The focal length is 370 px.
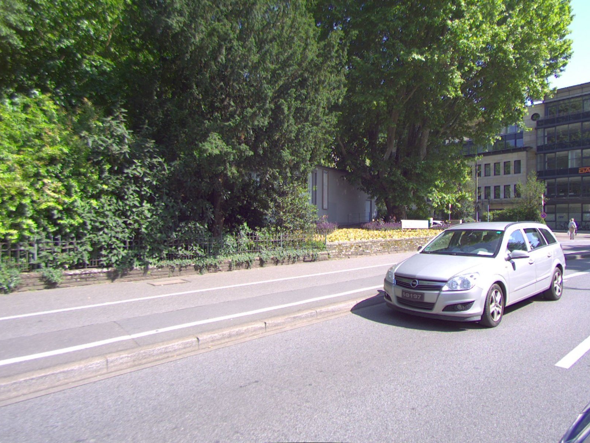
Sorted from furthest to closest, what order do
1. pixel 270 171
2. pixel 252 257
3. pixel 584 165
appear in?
pixel 584 165 > pixel 270 171 > pixel 252 257

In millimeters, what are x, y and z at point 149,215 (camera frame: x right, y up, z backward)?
(-3408, 140, -8752)

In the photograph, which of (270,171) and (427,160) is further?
(427,160)

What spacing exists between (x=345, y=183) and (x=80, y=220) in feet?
88.5

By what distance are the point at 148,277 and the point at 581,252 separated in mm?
16123

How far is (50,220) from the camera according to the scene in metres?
7.88

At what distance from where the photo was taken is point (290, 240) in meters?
12.9

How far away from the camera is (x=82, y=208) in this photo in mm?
7923

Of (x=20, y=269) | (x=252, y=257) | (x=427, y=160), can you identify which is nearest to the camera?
(x=20, y=269)

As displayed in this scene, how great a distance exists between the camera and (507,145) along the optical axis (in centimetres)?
5700

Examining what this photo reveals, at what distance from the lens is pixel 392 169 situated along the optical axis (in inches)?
1127

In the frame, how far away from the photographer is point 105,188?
8.26 metres

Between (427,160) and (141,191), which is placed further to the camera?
(427,160)

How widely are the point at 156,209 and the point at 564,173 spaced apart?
52.9 metres

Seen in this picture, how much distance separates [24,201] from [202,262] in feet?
12.8

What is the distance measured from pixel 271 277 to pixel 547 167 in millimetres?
51785

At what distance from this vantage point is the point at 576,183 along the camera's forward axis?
5163cm

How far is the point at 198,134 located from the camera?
936cm

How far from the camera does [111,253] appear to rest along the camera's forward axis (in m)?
8.26

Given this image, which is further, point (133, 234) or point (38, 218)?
point (133, 234)

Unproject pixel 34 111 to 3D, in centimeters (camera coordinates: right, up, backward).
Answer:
(-564, 230, -818)

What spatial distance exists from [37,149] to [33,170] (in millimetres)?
630

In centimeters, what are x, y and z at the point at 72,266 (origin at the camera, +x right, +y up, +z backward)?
(-483, -94, -821)
